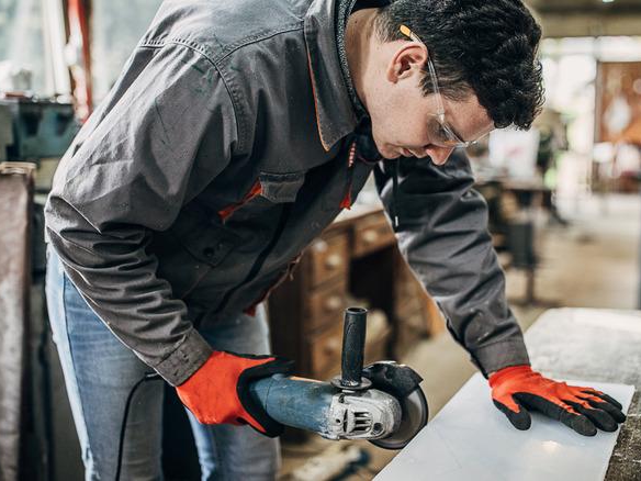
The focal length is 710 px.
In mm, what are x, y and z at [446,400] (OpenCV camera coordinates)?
(520, 661, 2917)

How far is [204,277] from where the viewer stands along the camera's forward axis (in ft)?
3.86

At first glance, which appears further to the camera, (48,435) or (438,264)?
(48,435)

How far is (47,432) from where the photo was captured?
1.67m

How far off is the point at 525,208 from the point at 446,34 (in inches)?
154

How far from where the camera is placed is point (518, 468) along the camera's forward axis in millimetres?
917

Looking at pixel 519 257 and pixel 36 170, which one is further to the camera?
pixel 519 257

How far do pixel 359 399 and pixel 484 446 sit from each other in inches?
7.8

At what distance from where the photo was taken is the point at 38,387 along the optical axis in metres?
1.65

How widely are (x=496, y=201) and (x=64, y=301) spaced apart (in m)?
3.66

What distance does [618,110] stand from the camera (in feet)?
31.0

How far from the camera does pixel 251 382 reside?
1.03m

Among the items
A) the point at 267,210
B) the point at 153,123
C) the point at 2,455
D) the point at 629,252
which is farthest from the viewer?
the point at 629,252

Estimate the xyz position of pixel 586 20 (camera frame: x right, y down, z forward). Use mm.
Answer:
(3682, -3047, 9639)

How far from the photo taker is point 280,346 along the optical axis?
255 cm

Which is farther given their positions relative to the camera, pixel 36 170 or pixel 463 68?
pixel 36 170

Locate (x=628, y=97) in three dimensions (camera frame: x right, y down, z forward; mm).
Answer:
(4177, -1945, 9421)

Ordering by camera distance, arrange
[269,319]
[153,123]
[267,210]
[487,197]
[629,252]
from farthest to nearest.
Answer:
[629,252], [487,197], [269,319], [267,210], [153,123]

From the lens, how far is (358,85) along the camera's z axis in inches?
40.8

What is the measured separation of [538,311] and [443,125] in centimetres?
357

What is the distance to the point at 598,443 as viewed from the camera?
0.98m

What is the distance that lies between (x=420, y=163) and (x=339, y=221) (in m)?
1.35

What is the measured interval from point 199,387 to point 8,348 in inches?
28.7
